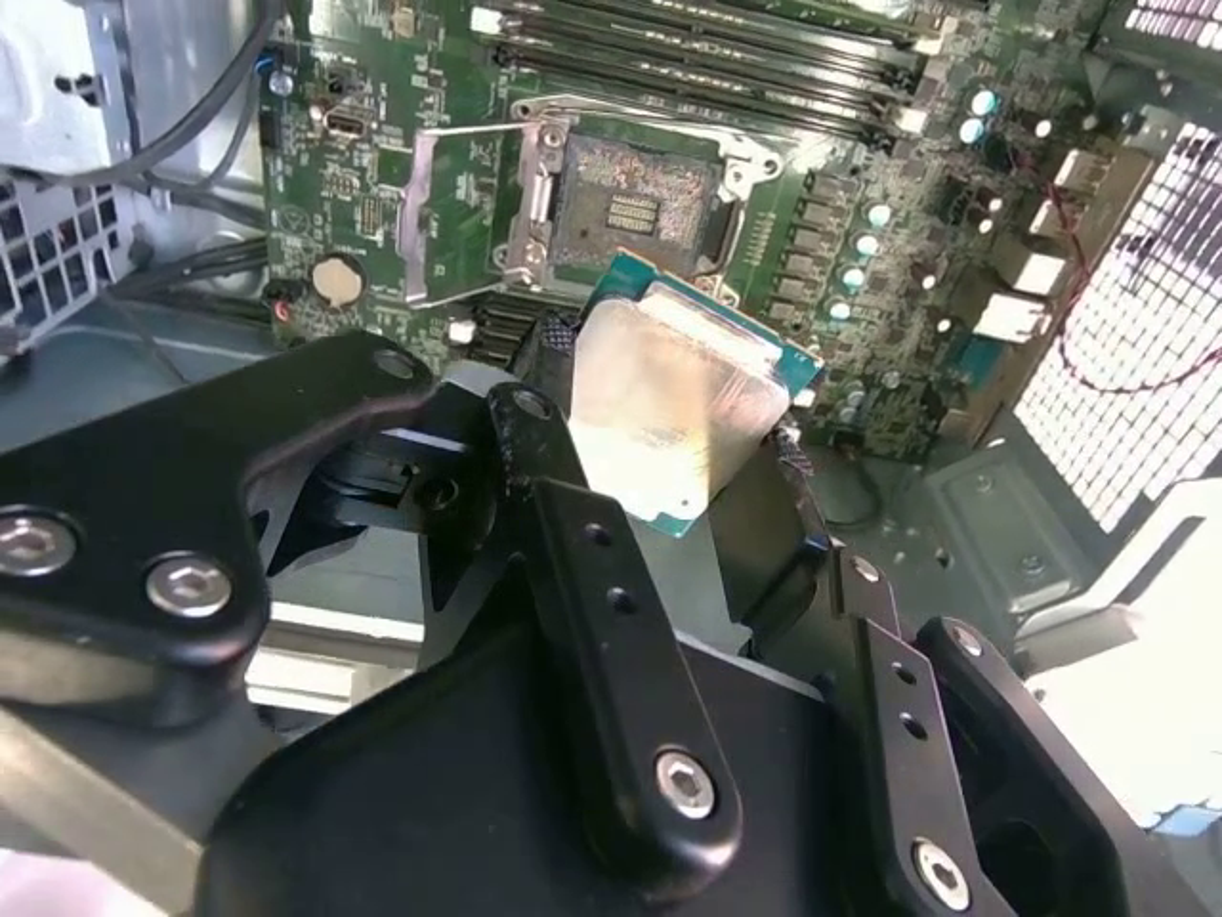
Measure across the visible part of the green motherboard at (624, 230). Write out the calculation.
Actual size ≈ 30.6 cm
Edge pixels: (270, 230), (1062, 230)
Apparent size = 1062 - 270 = 792 px
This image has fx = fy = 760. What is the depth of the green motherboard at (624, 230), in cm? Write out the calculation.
Distance from the camera = focal length · actual size / apparent size = 760 · 30.6 / 792 = 29.4 cm
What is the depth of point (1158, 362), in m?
0.232
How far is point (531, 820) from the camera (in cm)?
6.1
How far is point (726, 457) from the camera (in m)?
0.151
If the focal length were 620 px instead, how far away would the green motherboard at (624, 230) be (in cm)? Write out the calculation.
Distance from the camera = focal length · actual size / apparent size = 620 · 30.6 / 792 = 24.0 cm
